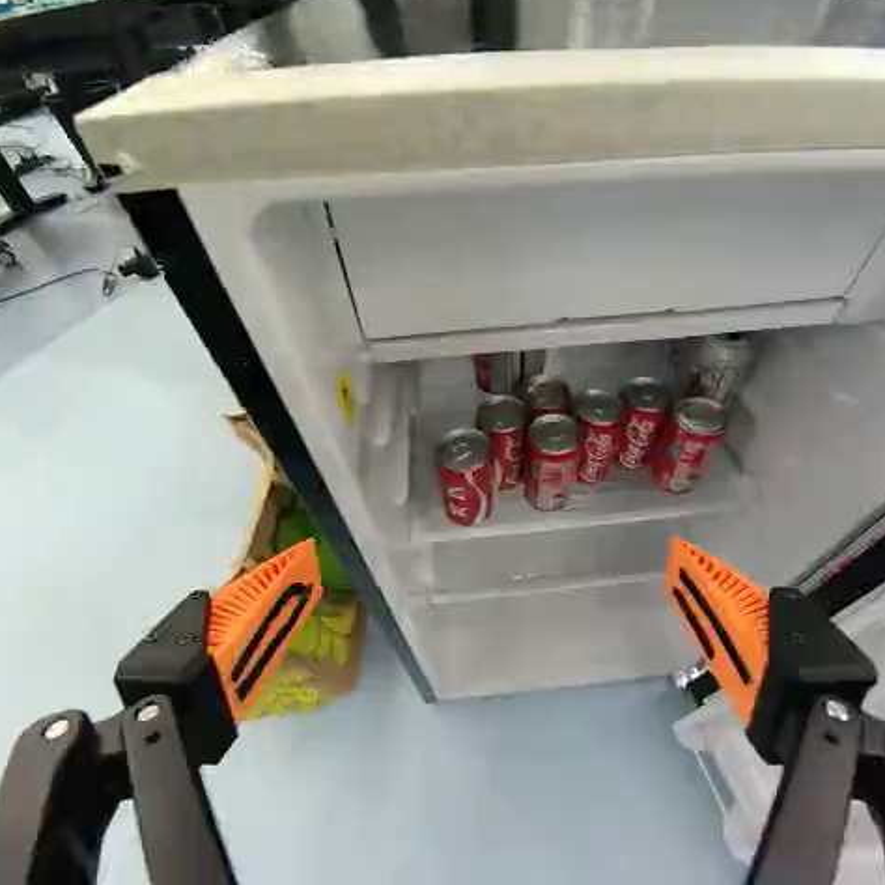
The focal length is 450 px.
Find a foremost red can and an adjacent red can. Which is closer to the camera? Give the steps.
Foremost red can: pixel (646, 394), depth ~ 47.8 cm
Adjacent red can: pixel (463, 450), depth ~ 43.4 cm
Depths: 43.4 < 47.8
Closer: adjacent red can
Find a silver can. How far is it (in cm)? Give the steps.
Pixel: (721, 363)
Edges: (693, 359), (747, 373)
Size in pixels = sqrt((747 - 693)**2 + (373 - 359)**2) = 56 px
Real size ~ 5.7 cm
Distance = focal length * real size / size in pixels = 450 * 5.7 / 56 = 45.8 cm
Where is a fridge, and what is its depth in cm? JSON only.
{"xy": [385, 185], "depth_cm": 14.6}
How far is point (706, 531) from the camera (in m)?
0.618
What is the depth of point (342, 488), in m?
0.274
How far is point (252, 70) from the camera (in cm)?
14.4
